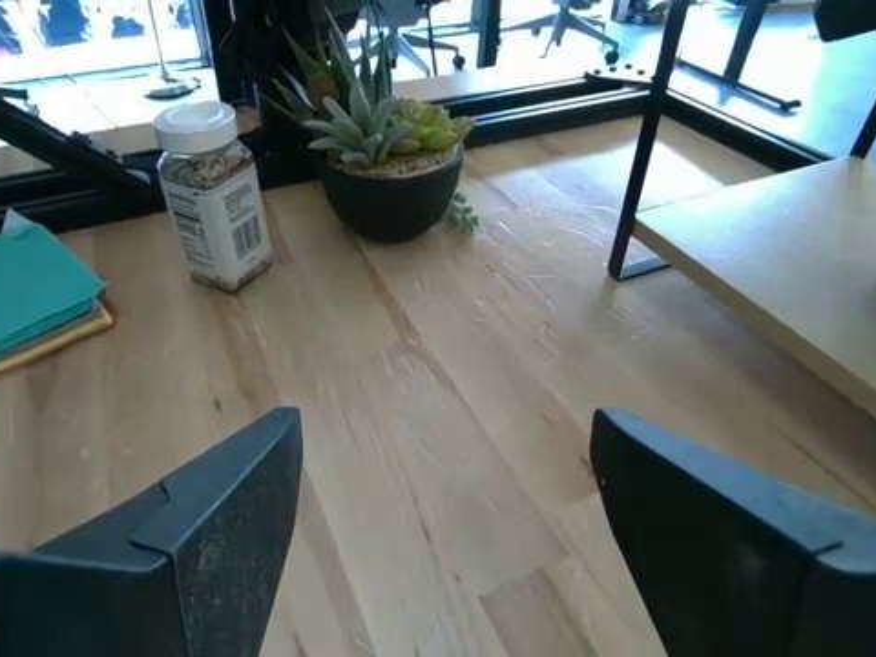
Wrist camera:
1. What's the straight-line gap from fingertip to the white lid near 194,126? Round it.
27 centimeters.
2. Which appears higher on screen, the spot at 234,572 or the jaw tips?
The jaw tips.
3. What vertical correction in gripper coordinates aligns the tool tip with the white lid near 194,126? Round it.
Up 5 centimeters.
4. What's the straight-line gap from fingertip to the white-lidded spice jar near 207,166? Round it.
27 centimeters.
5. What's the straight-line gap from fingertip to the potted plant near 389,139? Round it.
29 centimeters.
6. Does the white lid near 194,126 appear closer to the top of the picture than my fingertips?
Yes.
